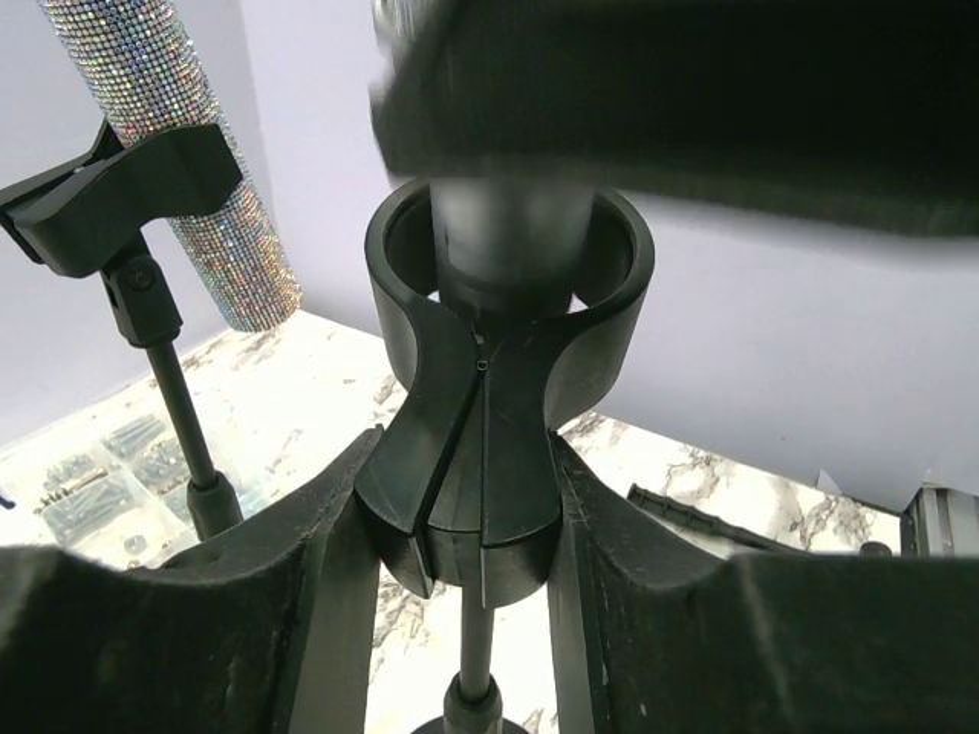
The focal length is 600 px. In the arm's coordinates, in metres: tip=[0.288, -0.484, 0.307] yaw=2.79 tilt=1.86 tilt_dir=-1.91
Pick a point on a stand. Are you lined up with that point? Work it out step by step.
Stand: pixel (77, 217)
Spot straight below the gripper: (468, 449)
Error right in the picture ~ -0.141 m
Error up in the picture ~ 0.090 m
Picture right, in the arm's axes = (cos(yaw), sin(yaw)) = (cos(2.79), sin(2.79)) = (-0.939, 0.344)
Picture up, in the arm's axes = (-sin(yaw), cos(yaw)) = (-0.344, -0.939)
Move = error right * picture right + error up * picture up = -0.141 * (-0.939, 0.344) + 0.090 * (-0.344, -0.939) = (0.101, -0.133) m
New position = tip + move = (0.288, -0.484) + (0.101, -0.133) = (0.389, -0.617) m
Distance to move = sqrt(0.101**2 + (-0.133)**2) = 0.167 m
Lined up (within 0.02 m)? 0.167 >= 0.02, so no
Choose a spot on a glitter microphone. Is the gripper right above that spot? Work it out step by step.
Glitter microphone: pixel (133, 54)
Spot straight below the gripper: (468, 449)
Error right in the picture ~ -0.122 m
Error up in the picture ~ 0.121 m
Picture right, in the arm's axes = (cos(yaw), sin(yaw)) = (cos(2.79), sin(2.79)) = (-0.939, 0.344)
Picture up, in the arm's axes = (-sin(yaw), cos(yaw)) = (-0.344, -0.939)
Move = error right * picture right + error up * picture up = -0.122 * (-0.939, 0.344) + 0.121 * (-0.344, -0.939) = (0.073, -0.156) m
New position = tip + move = (0.288, -0.484) + (0.073, -0.156) = (0.361, -0.640) m
Distance to move = sqrt(0.073**2 + (-0.156)**2) = 0.172 m
Lined up (within 0.02 m)? 0.172 >= 0.02, so no
